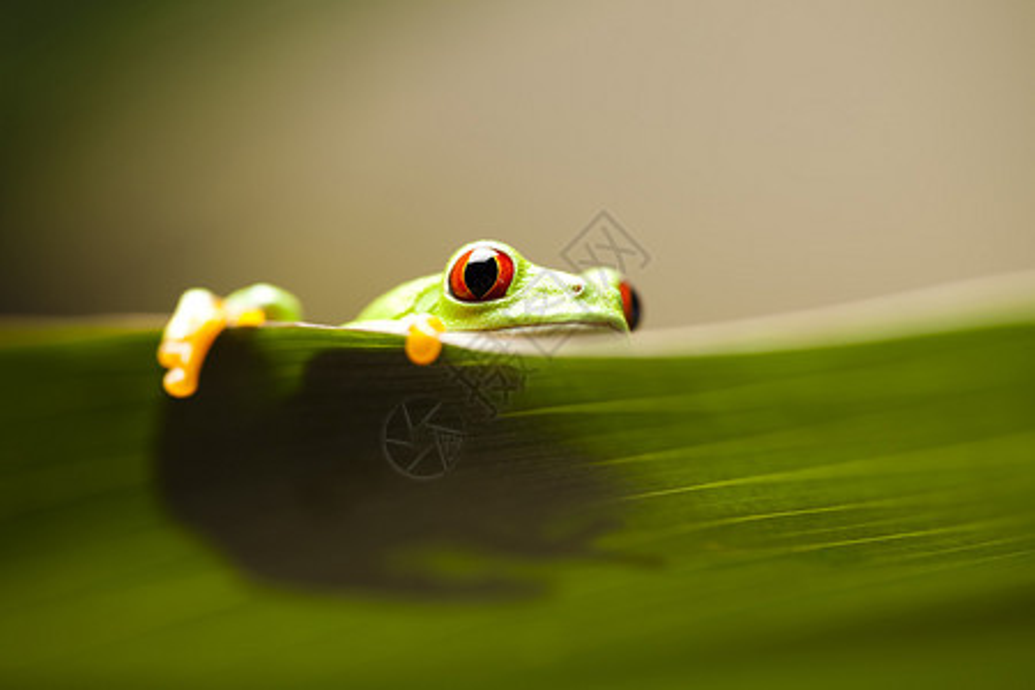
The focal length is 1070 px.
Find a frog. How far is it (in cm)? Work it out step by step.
Pixel: (422, 309)
Edges: (164, 332), (633, 290)
Size in the image = sqrt((633 - 164)**2 + (332 - 290)**2) = 471 px
Real size ~ 5.2 cm
Depth = focal length * real size / size in the image = 1070 * 5.2 / 471 = 11.8 cm
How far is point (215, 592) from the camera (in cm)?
7.4
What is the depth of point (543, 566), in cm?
7.7
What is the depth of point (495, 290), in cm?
11.8
